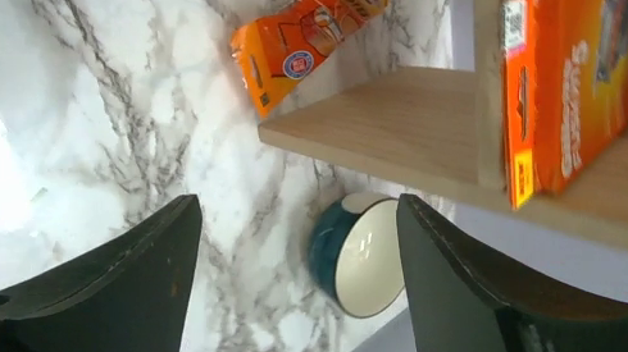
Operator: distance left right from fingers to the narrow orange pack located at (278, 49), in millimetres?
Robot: 21 mm left
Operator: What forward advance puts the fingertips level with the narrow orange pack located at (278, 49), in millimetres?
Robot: 217 mm
